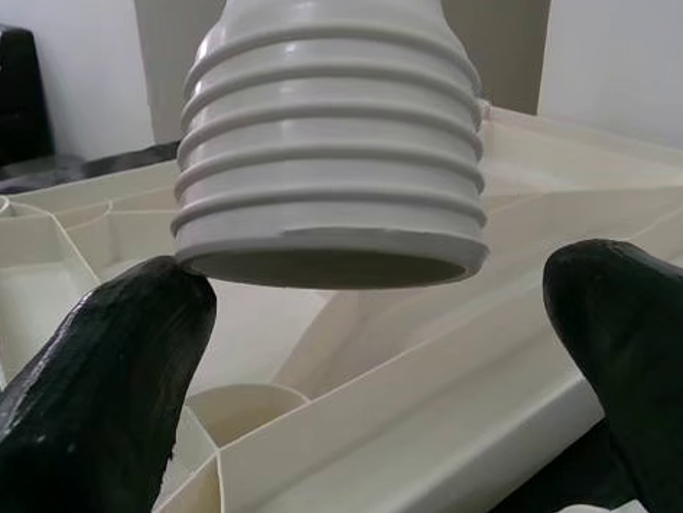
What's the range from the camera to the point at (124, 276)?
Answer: Roughly 84 millimetres.
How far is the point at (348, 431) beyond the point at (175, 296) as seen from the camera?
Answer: By about 88 millimetres.
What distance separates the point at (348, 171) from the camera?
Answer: Maybe 73 millimetres.
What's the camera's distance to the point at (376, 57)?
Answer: The depth is 79 millimetres.
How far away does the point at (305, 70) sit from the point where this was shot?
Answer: Roughly 77 millimetres from the viewpoint.
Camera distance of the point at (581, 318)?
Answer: 93 millimetres or so.
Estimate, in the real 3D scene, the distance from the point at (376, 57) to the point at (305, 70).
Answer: Roughly 10 millimetres in a straight line.
